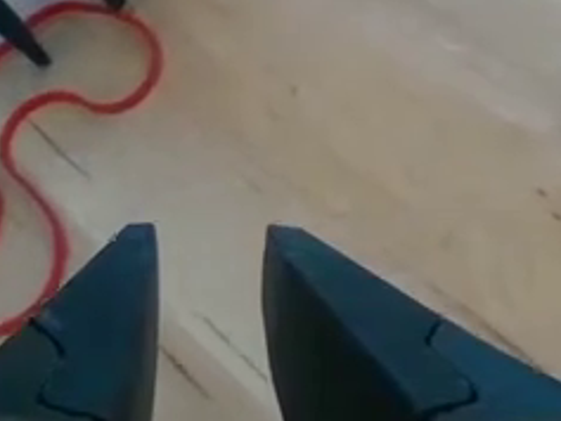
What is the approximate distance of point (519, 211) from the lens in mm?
187

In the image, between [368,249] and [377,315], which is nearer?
[377,315]

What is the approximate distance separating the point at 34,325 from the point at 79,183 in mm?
148

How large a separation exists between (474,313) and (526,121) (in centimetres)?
4.9

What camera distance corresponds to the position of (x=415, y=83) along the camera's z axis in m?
0.207

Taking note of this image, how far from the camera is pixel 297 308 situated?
0.308 feet

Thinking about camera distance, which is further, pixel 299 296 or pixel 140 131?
pixel 140 131

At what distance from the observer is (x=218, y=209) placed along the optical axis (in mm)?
203

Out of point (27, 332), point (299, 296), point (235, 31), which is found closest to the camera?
point (27, 332)

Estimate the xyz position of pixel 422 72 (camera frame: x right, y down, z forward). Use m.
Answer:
(0.036, -0.036, 0.207)

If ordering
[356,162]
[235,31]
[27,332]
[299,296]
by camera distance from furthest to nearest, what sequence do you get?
[235,31] > [356,162] > [299,296] > [27,332]

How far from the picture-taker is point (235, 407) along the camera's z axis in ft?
0.595

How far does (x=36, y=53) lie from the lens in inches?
9.32

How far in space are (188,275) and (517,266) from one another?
3.00 inches

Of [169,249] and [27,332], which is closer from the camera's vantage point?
[27,332]

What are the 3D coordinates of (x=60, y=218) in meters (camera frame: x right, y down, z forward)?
(-0.062, 0.003, 0.213)

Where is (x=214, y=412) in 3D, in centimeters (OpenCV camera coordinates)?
(-1.6, 4.6, 18.2)

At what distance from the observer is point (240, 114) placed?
214 mm

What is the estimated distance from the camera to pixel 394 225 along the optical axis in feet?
0.629

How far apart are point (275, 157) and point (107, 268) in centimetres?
12.1

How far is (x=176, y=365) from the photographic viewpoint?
0.188 meters

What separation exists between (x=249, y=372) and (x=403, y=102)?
0.257 ft

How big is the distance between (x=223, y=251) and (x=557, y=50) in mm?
97
